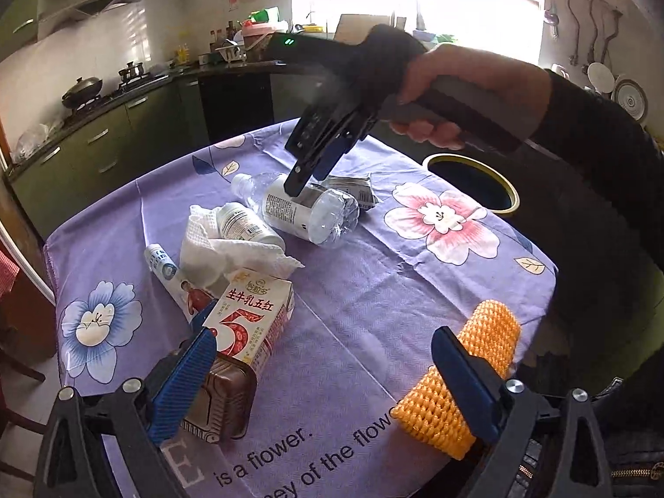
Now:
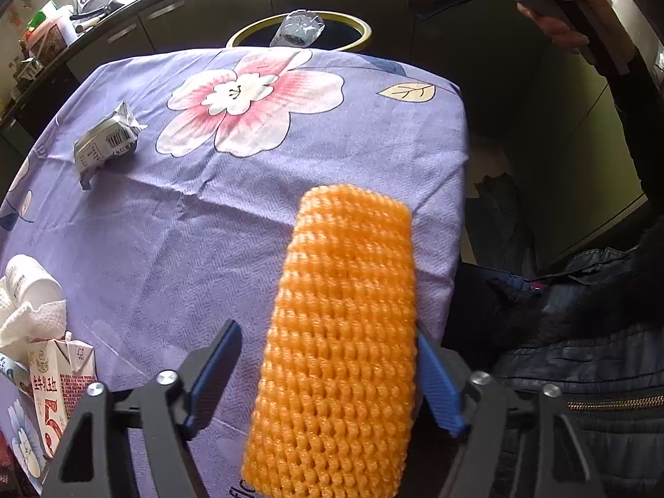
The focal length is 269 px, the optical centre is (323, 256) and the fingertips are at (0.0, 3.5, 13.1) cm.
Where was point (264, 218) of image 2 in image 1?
[446, 298]
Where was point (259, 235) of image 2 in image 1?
[441, 305]
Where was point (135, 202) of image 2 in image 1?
[365, 244]
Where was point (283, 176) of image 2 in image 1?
[460, 283]
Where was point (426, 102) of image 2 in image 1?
[536, 275]
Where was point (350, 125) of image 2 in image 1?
[495, 272]
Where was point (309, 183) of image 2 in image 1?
[470, 293]
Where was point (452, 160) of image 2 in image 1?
[537, 312]
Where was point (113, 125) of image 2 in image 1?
[366, 186]
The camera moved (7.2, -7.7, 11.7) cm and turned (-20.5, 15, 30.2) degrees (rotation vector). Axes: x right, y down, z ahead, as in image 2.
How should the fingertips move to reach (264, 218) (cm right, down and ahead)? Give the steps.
Same point in image 1: (446, 298)
Lens distortion: too large to triangulate
Depth by eye: about 14.6 cm
Right of the camera = (x - centre x) * depth / focal length = (264 - 323) * 14.6 / 269 = -3.2 cm
Down from the camera = (y - centre y) * depth / focal length = (218 - 256) * 14.6 / 269 = -2.1 cm
Offset = (right, down, depth) - fingertips = (-3.2, -2.1, 14.6) - (0.0, 3.5, 13.1) = (-3.2, -5.6, 1.5) cm
Would closing now pinch that exact spot? no
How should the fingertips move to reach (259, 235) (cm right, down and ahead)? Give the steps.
Same point in image 1: (441, 305)
Lens distortion: too large to triangulate
Depth by eye: about 14.3 cm
Right of the camera = (x - centre x) * depth / focal length = (259 - 323) * 14.3 / 269 = -3.4 cm
Down from the camera = (y - centre y) * depth / focal length = (235 - 256) * 14.3 / 269 = -1.1 cm
Offset = (right, down, depth) - fingertips = (-3.4, -1.1, 14.3) - (0.0, 3.5, 13.1) = (-3.4, -4.6, 1.2) cm
Would closing now pinch that exact spot? no
